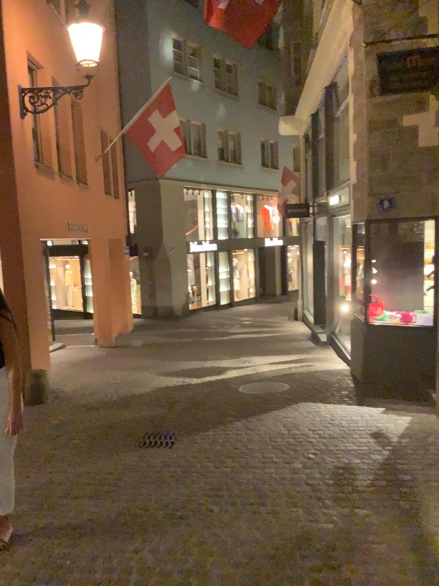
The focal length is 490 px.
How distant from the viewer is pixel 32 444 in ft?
15.1

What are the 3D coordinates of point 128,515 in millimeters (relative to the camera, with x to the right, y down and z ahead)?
(-602, 1518, 3234)

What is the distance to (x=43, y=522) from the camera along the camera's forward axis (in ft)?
10.4

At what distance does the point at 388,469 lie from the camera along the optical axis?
12.5ft

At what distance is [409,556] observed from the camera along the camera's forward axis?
267cm

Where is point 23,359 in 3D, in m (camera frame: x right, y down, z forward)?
(-1.18, 0.44, 2.93)

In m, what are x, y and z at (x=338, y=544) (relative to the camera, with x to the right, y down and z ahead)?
(0.69, 1.48, 2.80)

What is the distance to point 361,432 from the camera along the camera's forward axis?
15.3 feet

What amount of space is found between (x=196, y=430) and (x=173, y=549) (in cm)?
211

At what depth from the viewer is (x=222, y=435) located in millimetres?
4762

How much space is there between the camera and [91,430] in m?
4.97

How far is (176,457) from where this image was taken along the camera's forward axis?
13.8 feet

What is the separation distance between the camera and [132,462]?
13.6ft

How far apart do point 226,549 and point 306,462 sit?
55.1 inches
